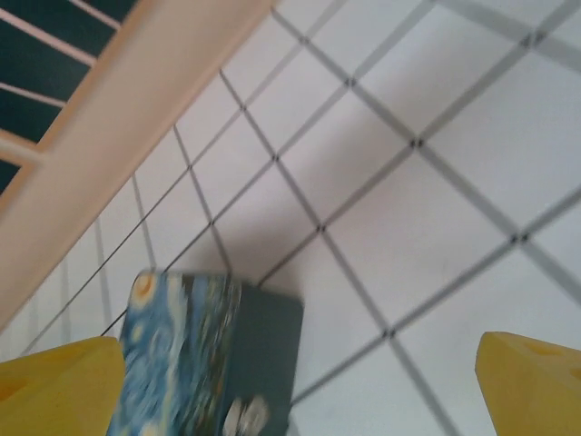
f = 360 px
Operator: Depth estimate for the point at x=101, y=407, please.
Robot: 8.4 centimeters
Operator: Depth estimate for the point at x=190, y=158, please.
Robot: 45.2 centimeters
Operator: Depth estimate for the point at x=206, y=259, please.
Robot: 37.3 centimeters
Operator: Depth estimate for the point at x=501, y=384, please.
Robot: 8.2 centimeters
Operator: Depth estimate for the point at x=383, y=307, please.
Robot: 24.7 centimeters
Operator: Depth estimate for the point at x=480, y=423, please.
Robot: 19.5 centimeters
